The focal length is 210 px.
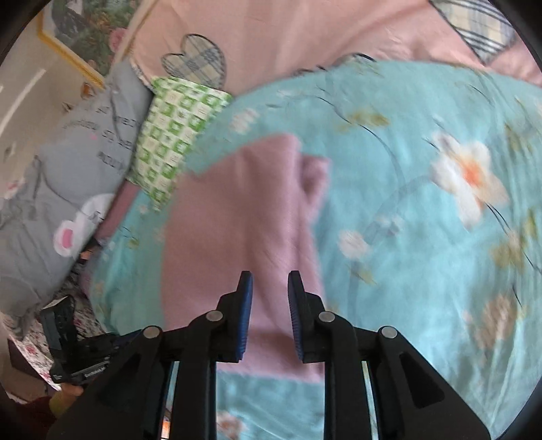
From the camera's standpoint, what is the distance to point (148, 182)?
49.5cm

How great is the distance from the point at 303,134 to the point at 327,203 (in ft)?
0.380

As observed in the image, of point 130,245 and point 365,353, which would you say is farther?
point 130,245

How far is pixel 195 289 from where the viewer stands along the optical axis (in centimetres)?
21.9

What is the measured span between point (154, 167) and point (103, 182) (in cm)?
15.6

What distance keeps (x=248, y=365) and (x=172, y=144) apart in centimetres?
49.9

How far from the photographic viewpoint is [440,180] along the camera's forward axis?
0.162 meters

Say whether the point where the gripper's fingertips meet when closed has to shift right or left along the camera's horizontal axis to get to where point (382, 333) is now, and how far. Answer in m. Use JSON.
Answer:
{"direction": "right", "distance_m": 0.041}

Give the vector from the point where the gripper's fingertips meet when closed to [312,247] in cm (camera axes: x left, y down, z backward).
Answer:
(-3.7, -1.6, -5.1)

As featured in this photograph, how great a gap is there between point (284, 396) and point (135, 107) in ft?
2.335

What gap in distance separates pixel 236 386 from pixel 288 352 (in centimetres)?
11.1

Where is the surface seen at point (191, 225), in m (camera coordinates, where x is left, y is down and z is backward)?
(0.107, 0.002, -0.275)

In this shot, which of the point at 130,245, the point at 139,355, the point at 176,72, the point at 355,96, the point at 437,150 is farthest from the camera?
the point at 130,245

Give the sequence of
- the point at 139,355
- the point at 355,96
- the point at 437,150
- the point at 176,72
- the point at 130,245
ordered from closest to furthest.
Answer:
the point at 139,355 < the point at 437,150 < the point at 355,96 < the point at 176,72 < the point at 130,245

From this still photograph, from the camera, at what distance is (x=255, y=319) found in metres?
0.174

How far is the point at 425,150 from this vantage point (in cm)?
17.4

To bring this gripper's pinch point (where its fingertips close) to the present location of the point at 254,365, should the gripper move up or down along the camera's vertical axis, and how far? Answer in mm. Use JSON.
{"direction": "down", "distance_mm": 95}

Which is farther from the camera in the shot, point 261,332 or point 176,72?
point 176,72

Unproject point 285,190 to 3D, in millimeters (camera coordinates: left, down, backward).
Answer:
(-16, -34, -205)

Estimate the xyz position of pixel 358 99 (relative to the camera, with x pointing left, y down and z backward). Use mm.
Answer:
(-125, -175, -236)

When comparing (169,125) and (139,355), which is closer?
(139,355)

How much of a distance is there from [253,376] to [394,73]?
444 mm

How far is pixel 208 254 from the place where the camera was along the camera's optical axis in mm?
232

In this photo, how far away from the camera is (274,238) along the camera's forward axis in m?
0.186

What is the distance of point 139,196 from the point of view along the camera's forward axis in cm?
54.7

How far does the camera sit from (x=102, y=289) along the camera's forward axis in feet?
1.405

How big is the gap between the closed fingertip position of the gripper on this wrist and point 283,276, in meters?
0.042
